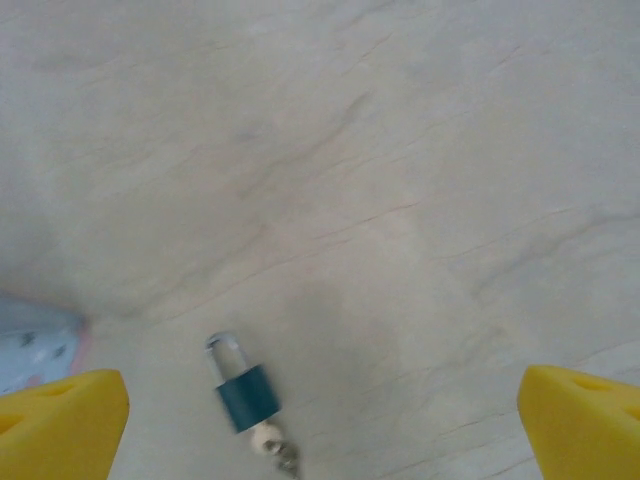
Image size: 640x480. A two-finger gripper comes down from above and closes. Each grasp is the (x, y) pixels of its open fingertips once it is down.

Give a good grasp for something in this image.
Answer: [[207, 419], [290, 375]]

